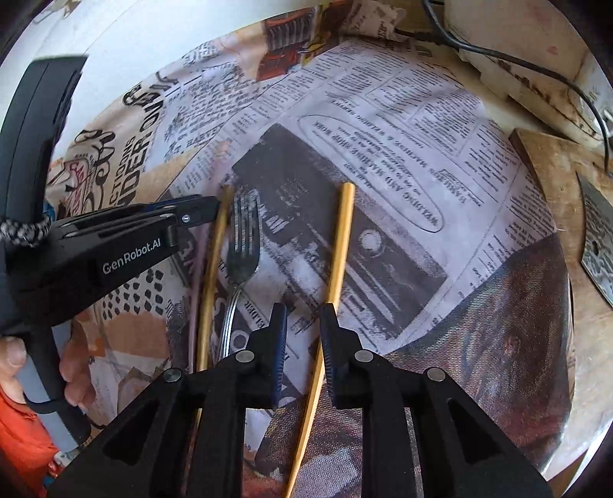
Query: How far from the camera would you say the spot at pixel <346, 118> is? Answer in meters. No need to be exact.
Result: 0.16
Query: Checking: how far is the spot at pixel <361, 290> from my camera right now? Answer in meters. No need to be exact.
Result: 0.13
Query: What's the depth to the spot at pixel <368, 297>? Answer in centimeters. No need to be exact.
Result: 13
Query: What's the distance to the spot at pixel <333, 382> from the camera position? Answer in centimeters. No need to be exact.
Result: 7
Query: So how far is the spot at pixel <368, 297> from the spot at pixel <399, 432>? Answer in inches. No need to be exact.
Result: 3
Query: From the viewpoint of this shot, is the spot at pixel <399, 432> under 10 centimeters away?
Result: Yes
